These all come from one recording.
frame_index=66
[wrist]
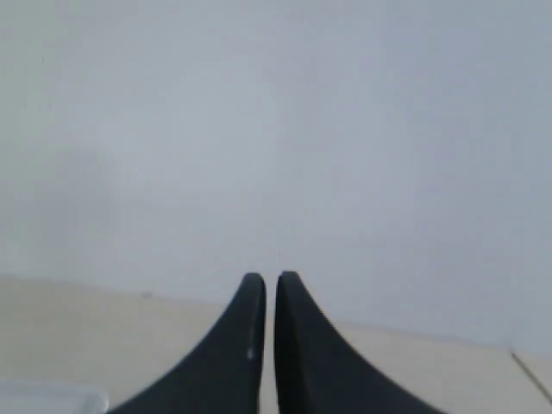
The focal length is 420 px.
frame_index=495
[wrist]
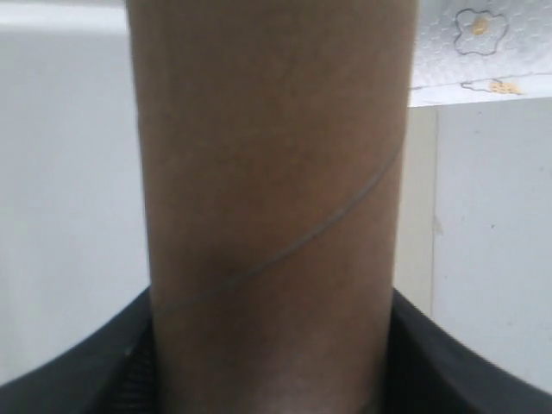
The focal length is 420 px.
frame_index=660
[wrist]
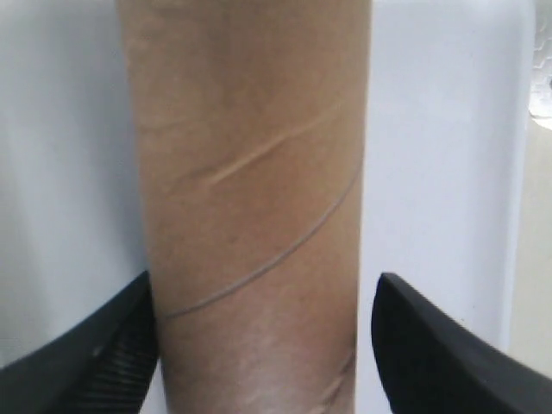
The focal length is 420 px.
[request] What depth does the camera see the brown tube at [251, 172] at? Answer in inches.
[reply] 3.2 inches or so.
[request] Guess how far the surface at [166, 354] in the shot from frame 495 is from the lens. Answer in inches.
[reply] I'd say 3.3 inches.
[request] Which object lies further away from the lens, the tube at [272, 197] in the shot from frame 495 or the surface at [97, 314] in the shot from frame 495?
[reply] The surface at [97, 314] in the shot from frame 495 lies farther out.
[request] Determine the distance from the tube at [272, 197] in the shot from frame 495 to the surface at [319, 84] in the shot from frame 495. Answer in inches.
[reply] My estimate is 0.7 inches.
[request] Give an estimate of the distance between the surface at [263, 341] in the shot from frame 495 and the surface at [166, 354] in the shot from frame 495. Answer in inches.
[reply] Around 0.9 inches.
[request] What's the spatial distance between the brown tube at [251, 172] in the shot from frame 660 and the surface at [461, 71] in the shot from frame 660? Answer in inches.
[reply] Roughly 4.5 inches.
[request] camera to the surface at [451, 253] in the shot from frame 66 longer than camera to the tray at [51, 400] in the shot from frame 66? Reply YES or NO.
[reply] YES
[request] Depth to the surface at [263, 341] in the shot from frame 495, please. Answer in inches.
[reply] The camera is 2.8 inches from the surface at [263, 341] in the shot from frame 495.
